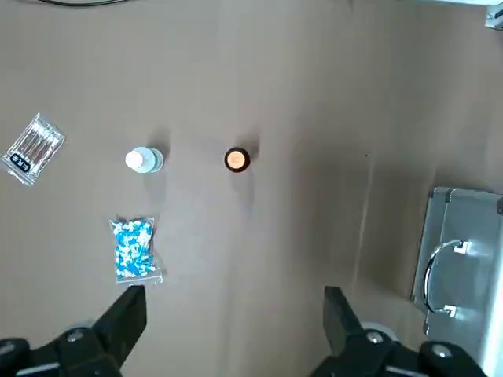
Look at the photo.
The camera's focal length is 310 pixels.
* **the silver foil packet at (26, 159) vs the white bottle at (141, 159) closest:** the white bottle
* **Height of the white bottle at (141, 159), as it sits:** 9.3 cm
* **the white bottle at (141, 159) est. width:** 4.4 cm
